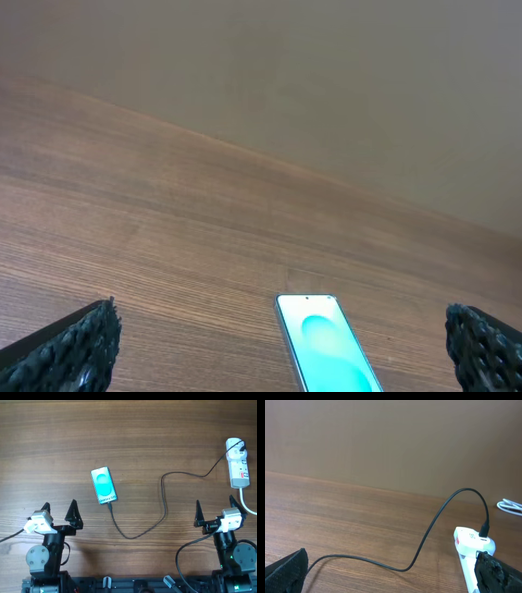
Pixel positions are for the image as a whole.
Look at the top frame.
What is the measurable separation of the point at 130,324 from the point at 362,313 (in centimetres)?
22.4

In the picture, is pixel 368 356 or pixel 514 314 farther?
pixel 514 314

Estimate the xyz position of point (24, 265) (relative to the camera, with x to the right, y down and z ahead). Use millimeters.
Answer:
(-184, 54, 289)

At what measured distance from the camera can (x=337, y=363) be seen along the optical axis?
0.961 ft

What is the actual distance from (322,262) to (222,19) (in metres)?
0.373

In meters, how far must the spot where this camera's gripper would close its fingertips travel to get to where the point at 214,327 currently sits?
0.217

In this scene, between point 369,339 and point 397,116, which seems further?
point 397,116

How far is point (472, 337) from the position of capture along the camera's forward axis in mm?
84

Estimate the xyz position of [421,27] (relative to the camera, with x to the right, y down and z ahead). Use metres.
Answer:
(0.240, -0.252, 0.507)

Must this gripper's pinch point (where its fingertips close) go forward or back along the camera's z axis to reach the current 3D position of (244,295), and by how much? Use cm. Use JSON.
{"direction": "forward", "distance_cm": 23.7}

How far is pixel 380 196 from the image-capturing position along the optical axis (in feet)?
2.097

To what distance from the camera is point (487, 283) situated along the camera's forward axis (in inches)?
19.58

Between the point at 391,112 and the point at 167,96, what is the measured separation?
0.365 m

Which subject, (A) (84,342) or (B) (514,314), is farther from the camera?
(B) (514,314)

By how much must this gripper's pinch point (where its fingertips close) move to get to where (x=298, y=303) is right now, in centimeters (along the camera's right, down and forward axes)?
(2.9, 6.8, 24.1)

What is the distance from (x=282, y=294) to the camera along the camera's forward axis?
1.140 ft

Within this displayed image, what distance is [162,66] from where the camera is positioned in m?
0.551

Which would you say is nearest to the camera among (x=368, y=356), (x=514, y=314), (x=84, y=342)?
(x=84, y=342)

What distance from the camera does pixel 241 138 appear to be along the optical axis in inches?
23.86

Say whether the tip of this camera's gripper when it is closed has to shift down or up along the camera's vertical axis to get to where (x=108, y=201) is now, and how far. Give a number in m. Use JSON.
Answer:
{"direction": "up", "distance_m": 0.028}

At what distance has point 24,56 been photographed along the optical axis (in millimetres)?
553

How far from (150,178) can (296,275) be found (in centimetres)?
21.6

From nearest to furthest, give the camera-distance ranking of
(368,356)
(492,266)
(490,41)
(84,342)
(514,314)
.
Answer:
(84,342) → (368,356) → (514,314) → (490,41) → (492,266)

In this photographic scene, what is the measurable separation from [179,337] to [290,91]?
16.28 inches

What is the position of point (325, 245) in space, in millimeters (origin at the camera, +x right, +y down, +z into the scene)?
(83, 63, 445)

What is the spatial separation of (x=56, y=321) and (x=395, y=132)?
53.9 cm

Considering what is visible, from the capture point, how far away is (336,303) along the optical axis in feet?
1.153
